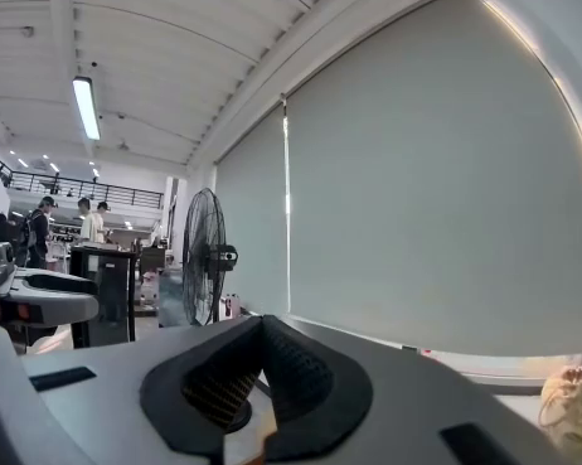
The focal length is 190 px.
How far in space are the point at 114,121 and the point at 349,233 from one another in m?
3.367

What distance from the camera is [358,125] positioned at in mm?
1078

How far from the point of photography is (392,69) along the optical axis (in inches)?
34.87

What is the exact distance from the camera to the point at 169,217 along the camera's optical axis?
3.695 meters

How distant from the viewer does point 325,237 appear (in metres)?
1.219

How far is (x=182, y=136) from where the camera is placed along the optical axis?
2531 mm

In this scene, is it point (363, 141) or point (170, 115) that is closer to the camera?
point (363, 141)

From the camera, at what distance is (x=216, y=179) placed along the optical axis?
9.132 feet

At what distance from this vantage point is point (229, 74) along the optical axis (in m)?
1.596

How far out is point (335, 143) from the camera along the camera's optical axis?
3.946 ft

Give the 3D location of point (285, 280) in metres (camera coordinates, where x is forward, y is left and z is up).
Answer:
(1.459, 0.040, -0.371)

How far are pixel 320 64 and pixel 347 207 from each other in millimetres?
1218

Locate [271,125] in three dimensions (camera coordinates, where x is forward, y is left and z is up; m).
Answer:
(1.773, 0.177, 1.092)

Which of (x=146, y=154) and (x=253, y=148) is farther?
(x=146, y=154)

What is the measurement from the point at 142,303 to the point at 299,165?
10.564 feet

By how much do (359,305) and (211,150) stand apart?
281.8cm

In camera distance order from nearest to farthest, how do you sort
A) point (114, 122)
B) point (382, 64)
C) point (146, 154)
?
point (382, 64) → point (114, 122) → point (146, 154)

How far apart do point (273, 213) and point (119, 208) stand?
13.624ft

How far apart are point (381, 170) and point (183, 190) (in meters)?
3.885

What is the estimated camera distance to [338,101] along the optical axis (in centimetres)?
119.0

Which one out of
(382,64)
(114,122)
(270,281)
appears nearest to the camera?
(382,64)

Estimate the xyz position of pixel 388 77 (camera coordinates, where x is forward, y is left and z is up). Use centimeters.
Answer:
(91.1, -62.2, 91.7)
